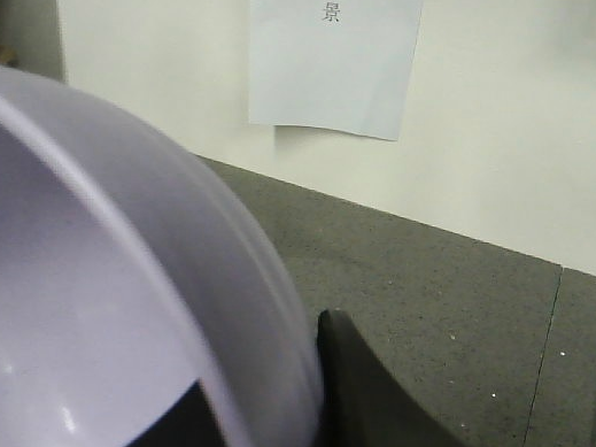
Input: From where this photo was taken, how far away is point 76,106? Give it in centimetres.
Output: Approximately 8.2 cm.
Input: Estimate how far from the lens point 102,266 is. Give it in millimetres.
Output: 147 mm.
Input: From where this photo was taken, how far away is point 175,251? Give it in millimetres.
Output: 70 mm or so.
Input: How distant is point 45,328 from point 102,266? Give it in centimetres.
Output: About 2.5 cm, straight-line.
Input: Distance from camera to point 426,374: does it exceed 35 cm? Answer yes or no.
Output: yes
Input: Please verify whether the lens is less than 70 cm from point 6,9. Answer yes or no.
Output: no
